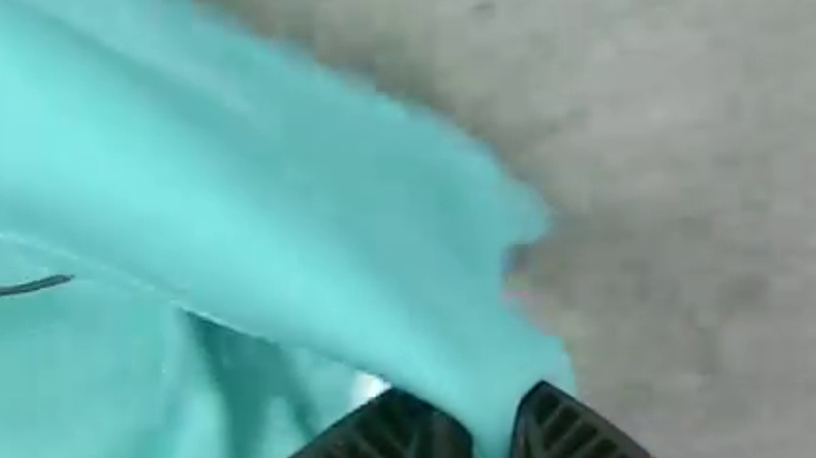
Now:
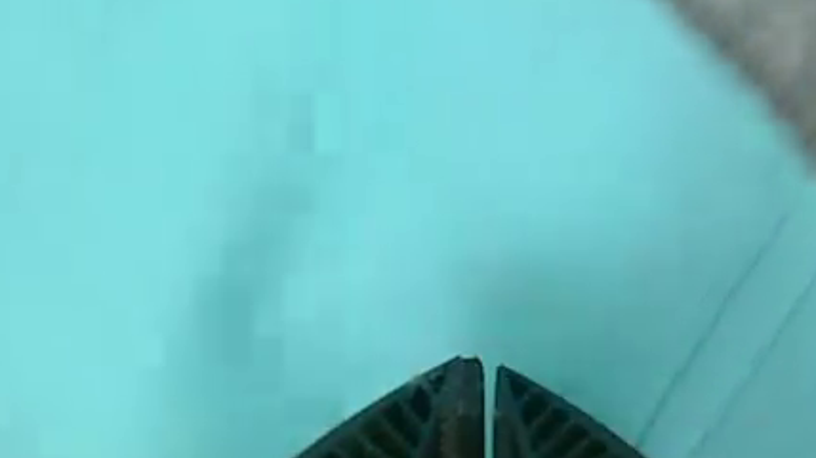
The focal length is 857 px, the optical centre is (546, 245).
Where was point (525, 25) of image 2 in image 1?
hidden
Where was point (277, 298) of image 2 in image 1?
out of view
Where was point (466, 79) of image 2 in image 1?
hidden
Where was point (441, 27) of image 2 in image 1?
hidden
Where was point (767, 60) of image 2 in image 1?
out of view
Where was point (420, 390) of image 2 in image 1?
on the gripper
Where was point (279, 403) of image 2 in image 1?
out of view
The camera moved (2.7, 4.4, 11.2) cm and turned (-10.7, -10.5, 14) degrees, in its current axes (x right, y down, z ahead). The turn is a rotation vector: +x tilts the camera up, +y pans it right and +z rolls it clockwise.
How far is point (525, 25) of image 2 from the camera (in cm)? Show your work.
In image 1: hidden, so can't triangulate
Depth by eye ≈ 14.4 cm
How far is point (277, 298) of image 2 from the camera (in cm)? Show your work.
In image 1: out of view, so can't triangulate
Depth by eye ≈ 14.5 cm
